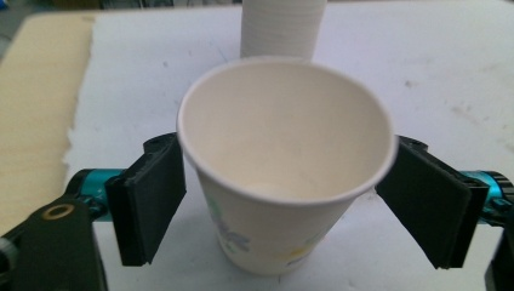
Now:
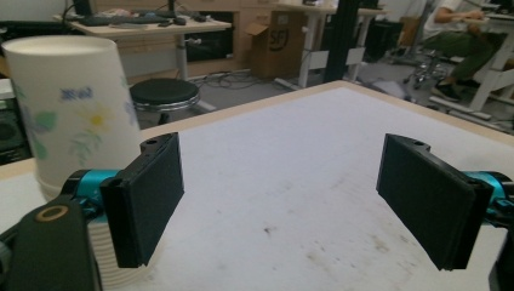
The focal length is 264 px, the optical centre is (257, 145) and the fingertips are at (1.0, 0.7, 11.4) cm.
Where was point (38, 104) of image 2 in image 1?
out of view
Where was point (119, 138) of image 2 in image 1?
out of view
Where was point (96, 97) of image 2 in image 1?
out of view
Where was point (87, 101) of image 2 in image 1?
out of view
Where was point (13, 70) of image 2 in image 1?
out of view
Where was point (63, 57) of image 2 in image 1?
out of view
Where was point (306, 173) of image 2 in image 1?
[448, 55]
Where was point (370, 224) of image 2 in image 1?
out of view
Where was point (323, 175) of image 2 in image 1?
[468, 59]
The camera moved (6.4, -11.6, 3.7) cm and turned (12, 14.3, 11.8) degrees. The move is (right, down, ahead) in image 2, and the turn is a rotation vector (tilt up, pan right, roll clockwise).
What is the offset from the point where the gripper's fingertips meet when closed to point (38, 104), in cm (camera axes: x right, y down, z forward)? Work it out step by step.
In image 1: out of view, so can't triangulate
Depth ≈ 13.9 cm
Right of the camera ≈ -11.7 cm
Down from the camera ≈ -2.2 cm
Offset = (right, down, depth) - fingertips = (-11.7, -2.2, 13.9) - (1.0, 0.7, 11.4) = (-12.7, -2.9, 2.5) cm
If I closed now, would that point be between the fingertips? no
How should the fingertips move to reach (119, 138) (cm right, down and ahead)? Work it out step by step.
In image 1: out of view, so can't triangulate
Depth ≈ 16.6 cm
Right of the camera = (x - centre x) · depth / focal length = (119 - 257) · 16.6 / 264 = -8.7 cm
Down from the camera = (y - centre y) · depth / focal length = (138 - 145) · 16.6 / 264 = -0.4 cm
Offset = (right, down, depth) - fingertips = (-8.7, -0.4, 16.6) - (1.0, 0.7, 11.4) = (-9.7, -1.1, 5.2) cm
If I closed now, would that point be between the fingertips? no
